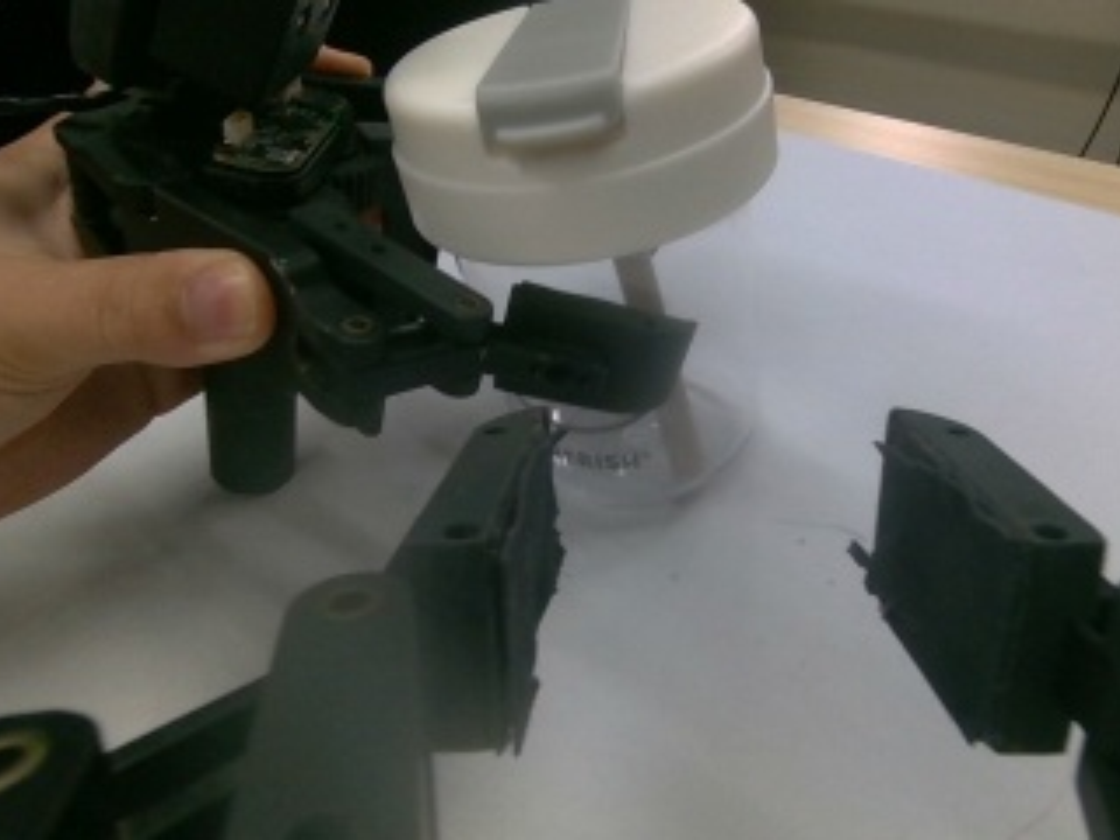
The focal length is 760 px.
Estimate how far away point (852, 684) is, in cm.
16.9
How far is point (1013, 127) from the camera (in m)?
1.323
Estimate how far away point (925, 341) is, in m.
0.260
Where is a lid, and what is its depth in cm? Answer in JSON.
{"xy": [610, 106], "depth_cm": 12.7}
